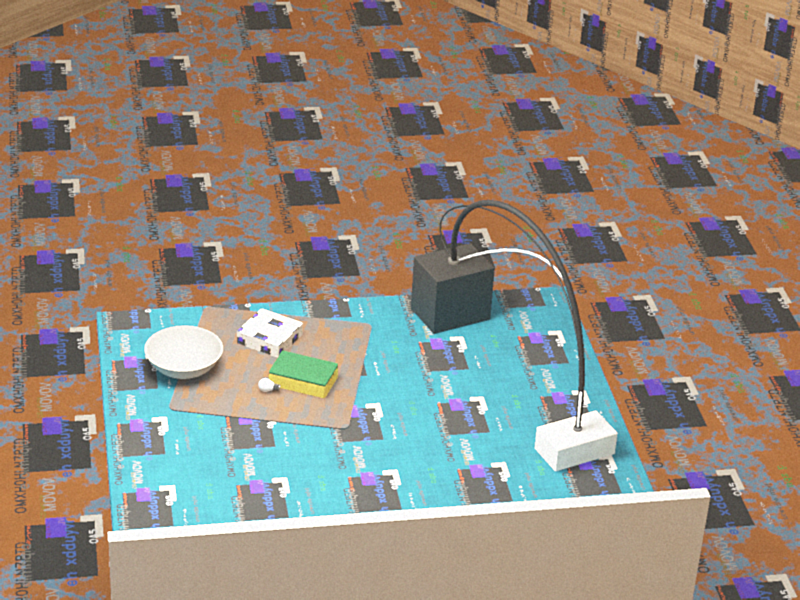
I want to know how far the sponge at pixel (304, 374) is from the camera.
approx. 3.41 meters
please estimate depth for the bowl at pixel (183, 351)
approx. 3.49 meters
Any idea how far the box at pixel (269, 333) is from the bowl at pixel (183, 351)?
approx. 0.16 meters
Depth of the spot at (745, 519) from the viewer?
approx. 4.64 meters
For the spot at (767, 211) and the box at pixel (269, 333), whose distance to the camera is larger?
the spot at (767, 211)
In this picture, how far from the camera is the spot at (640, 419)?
approx. 4.94 meters
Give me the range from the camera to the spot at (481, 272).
approx. 3.56 meters
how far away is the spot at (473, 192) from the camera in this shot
approx. 5.83 meters
